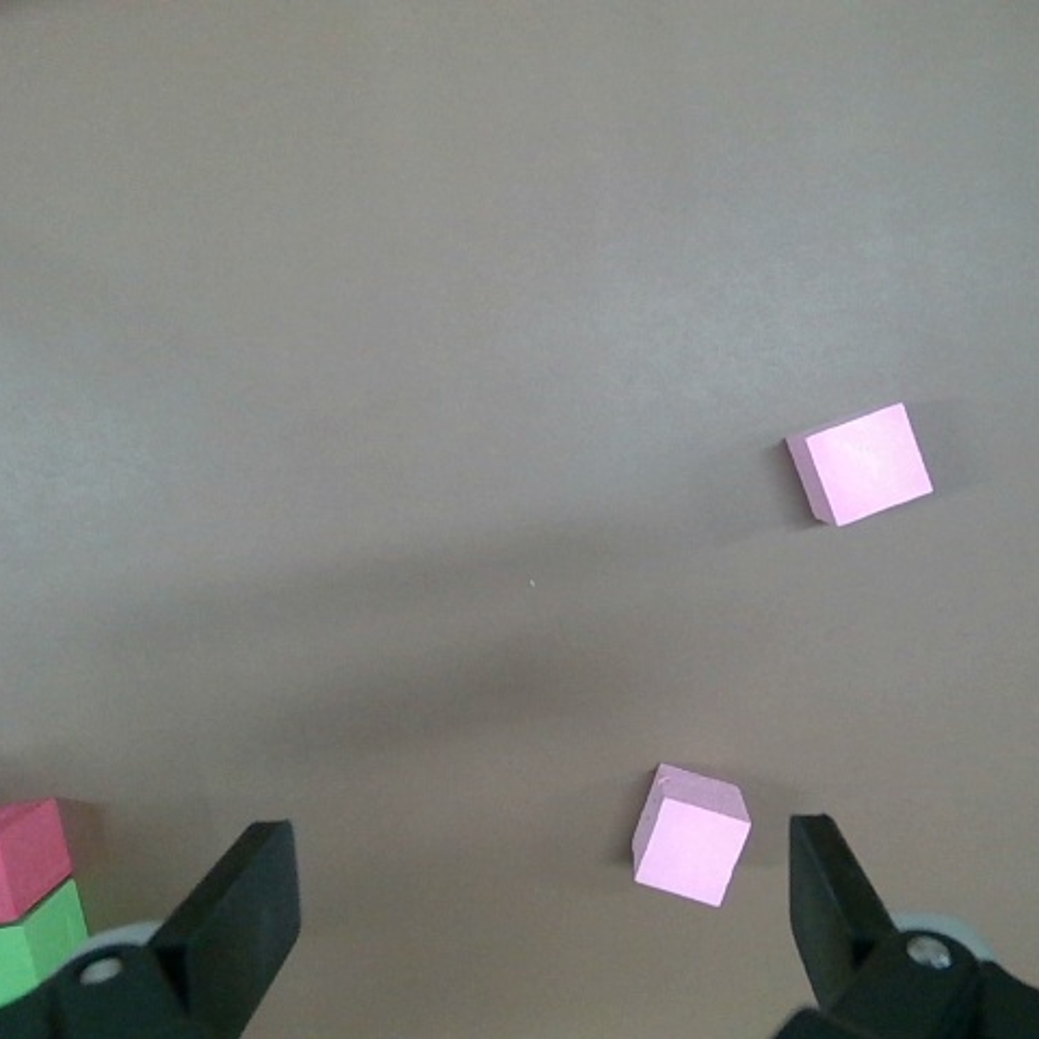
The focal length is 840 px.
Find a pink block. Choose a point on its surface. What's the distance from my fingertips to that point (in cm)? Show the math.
Where the fingertips would meet: at (544, 828), depth ~ 16.4 cm
Pink block: at (693, 823), depth ~ 53.9 cm
Forward = object depth - fingertip depth = 53.9 - 16.4 = 37.5 cm
Right of the fingertips ~ 7.1 cm
Down from the fingertips ~ 13.4 cm
Straight-line distance = sqrt(forward**2 + right**2 + down**2) = sqrt(37.5**2 + 7.1**2 + 13.4**2) = 40.5 cm
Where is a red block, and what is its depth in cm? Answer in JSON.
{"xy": [1, 860], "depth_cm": 55.5}
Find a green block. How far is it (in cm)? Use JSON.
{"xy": [1, 964], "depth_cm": 56.8}
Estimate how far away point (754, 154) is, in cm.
55.0
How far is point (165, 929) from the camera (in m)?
0.114
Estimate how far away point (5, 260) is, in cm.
56.9
